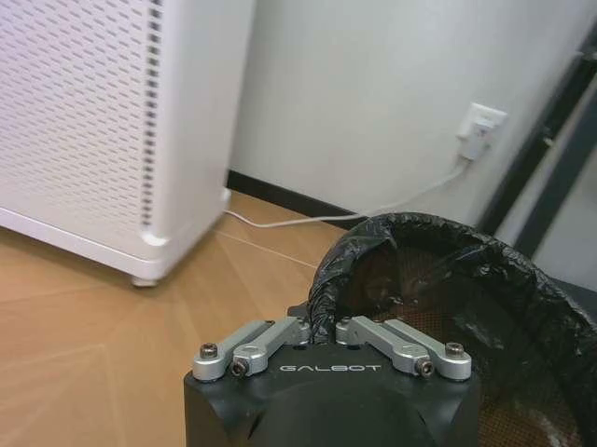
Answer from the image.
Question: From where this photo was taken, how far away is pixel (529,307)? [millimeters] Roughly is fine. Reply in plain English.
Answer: About 260 mm from the camera.

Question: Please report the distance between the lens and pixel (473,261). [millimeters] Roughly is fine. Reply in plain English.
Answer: Pixel (473,261) sits about 273 mm away.

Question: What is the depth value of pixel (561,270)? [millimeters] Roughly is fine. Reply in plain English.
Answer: The camera is 995 mm from pixel (561,270).

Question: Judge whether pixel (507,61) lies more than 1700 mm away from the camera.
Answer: no

